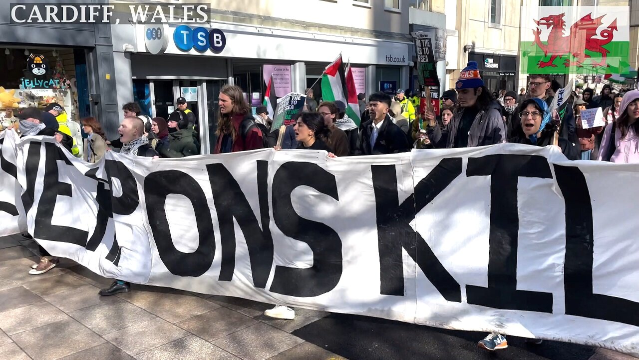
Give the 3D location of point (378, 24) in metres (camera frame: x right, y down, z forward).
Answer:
(2.15, -5.65, 19.23)

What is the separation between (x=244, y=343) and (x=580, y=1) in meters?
39.3

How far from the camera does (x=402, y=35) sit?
2056 centimetres

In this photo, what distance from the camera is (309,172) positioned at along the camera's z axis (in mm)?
4203

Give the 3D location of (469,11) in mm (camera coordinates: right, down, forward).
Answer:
(7136, -8018, 25250)

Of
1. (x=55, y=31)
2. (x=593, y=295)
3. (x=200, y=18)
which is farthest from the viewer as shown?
(x=200, y=18)

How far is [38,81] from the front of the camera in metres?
10.8

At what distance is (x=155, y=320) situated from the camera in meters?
4.46

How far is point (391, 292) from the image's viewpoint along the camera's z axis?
3.90 meters

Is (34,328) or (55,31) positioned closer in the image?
(34,328)

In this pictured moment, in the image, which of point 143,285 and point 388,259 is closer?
point 388,259

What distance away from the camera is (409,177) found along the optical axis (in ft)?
12.4

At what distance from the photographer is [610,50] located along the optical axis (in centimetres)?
899

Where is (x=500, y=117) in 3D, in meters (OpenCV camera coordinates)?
(1.62, -0.56, 4.73)

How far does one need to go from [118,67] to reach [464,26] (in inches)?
718

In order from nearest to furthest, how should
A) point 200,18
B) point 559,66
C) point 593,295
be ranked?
point 593,295, point 559,66, point 200,18

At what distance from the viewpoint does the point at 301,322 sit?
4398mm

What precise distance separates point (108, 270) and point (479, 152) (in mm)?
3691

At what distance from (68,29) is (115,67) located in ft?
3.80

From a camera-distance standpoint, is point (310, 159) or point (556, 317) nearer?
point (556, 317)

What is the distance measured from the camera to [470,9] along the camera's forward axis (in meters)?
25.3

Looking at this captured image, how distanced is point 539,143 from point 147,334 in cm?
344

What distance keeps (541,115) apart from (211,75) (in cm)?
1090
